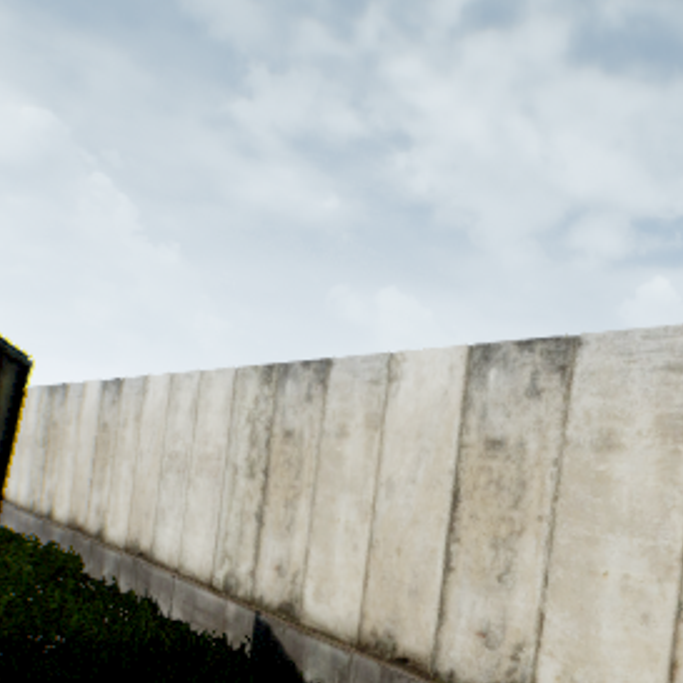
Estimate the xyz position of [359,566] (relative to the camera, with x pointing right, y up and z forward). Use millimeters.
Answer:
(165, -2245, 7858)

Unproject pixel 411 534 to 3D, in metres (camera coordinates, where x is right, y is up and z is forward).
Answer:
(0.64, -1.77, 7.22)

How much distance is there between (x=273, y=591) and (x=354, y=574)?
1.73 meters

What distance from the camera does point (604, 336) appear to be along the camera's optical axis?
18.7ft

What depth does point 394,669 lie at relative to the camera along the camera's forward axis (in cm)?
699

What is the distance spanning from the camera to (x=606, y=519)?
17.4ft

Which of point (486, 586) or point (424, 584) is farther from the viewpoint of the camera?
point (424, 584)

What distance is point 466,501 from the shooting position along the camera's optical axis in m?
6.65

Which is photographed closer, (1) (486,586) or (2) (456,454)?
(1) (486,586)

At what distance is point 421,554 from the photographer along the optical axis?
7030 mm

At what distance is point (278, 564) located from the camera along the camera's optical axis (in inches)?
366

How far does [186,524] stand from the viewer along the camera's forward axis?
11.9 m

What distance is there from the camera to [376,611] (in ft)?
24.4

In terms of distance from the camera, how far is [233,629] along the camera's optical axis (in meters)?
9.90

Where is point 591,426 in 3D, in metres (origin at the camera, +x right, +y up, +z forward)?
(1.81, -0.60, 5.62)

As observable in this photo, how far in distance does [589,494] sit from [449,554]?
1.66 metres

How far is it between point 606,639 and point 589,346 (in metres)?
2.15

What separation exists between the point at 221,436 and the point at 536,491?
6181mm

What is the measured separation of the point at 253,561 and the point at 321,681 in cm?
219

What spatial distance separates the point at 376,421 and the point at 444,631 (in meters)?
2.33
